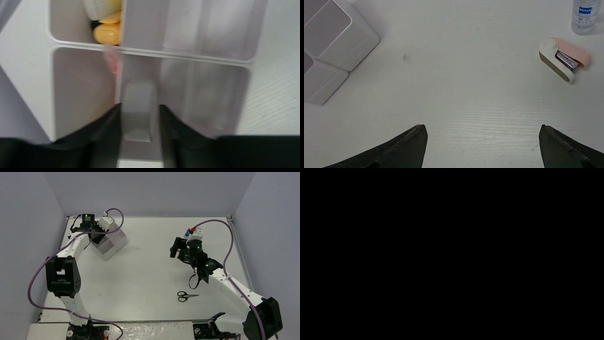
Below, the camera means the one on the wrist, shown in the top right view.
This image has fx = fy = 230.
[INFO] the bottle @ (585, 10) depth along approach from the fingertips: 0.17m
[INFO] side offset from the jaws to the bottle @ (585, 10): 0.12m right
